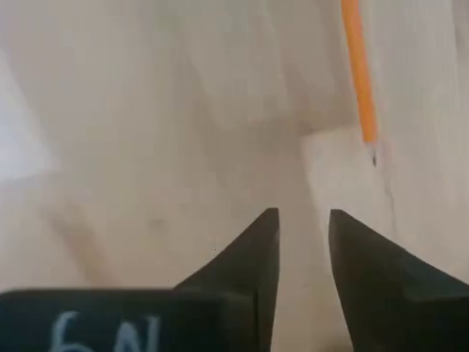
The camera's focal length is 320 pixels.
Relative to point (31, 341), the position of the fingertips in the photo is higher.
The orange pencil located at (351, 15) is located 11.2 cm from the end effector's fingertips.
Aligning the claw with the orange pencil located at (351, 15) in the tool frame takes 2.6 cm right and 7.6 cm up.
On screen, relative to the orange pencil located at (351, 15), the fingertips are lower.
